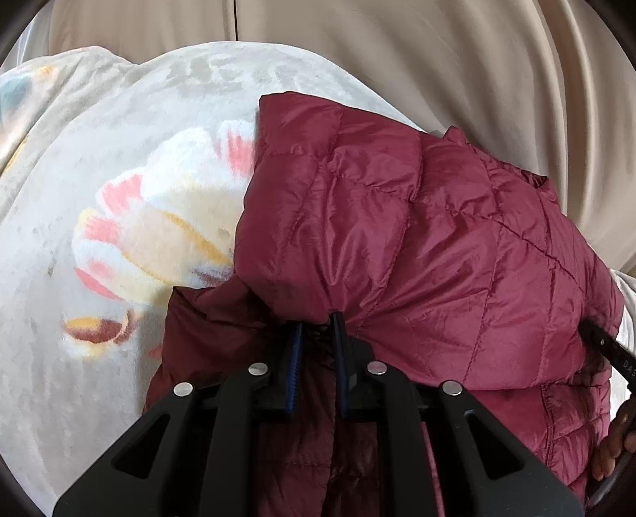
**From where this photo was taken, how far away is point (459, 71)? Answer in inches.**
7.5 in

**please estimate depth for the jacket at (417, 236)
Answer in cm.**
14.7 cm

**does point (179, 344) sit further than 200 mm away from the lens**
no

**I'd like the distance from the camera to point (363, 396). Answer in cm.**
6.8 cm

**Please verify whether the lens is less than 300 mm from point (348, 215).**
yes

